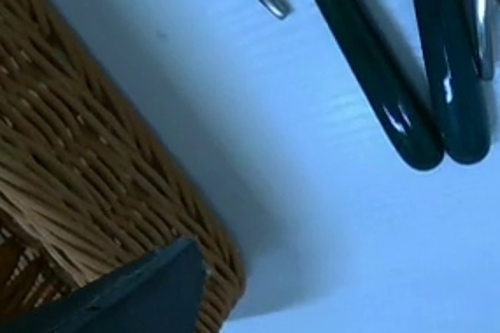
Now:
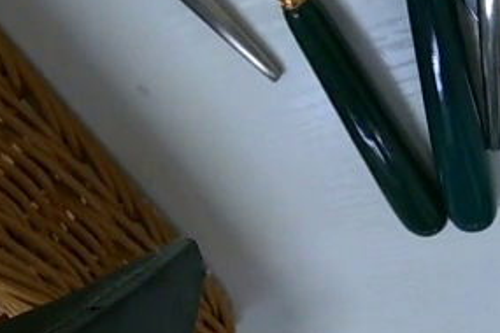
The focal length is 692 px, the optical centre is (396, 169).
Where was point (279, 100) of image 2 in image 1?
[286, 38]
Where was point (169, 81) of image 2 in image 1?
[185, 25]
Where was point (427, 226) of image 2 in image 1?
[425, 161]
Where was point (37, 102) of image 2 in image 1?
[63, 47]
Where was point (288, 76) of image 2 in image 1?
[295, 14]
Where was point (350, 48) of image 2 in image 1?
out of view
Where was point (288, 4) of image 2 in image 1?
out of view
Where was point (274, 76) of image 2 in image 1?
[281, 14]
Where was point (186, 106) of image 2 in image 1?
[201, 49]
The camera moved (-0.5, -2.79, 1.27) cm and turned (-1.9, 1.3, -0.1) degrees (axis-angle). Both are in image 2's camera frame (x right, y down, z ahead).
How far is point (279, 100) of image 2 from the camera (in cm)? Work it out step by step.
Same point in image 1: (286, 38)
Lens distortion: small
Without the rotation = (286, 38) rotated by (1.9, -1.3, 0.1) degrees = (269, 13)
Parallax in y = 13 - 100 = -87 px
Pixels from centre = 13 - 169 = -156 px
Depth = (focal length * move down - pixels from centre * move ahead) / parallax = (692 * (-2.79) - (-156) * 1.27) / (-87) = (-1930.68 - (-198.12)) / (-87) = -1732.56 / (-87) = 19.9 cm
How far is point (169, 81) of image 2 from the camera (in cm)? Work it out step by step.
Same point in image 1: (185, 25)
Lens distortion: small
Without the rotation = (185, 25) rotated by (1.9, -1.3, 0.1) degrees = (166, -1)
Parallax in y = -1 - 81 = -82 px
Pixels from centre = -1 - 169 = -170 px
Depth = (focal length * move down - pixels from centre * move ahead) / parallax = (692 * (-2.79) - (-170) * 1.27) / (-82) = (-1930.68 - (-215.9)) / (-82) = -1714.78 / (-82) = 20.9 cm
